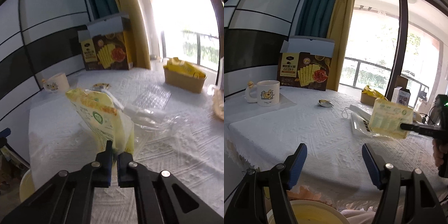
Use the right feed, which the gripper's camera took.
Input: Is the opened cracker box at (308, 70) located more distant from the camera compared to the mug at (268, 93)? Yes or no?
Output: yes
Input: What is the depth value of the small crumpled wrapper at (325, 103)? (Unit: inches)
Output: 16.8 inches
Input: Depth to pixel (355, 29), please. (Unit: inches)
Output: 69.4 inches
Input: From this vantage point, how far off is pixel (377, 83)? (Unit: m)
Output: 2.146 metres
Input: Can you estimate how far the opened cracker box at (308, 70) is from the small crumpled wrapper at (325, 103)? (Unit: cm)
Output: 29.4 centimetres
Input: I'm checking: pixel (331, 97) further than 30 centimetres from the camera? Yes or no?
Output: yes
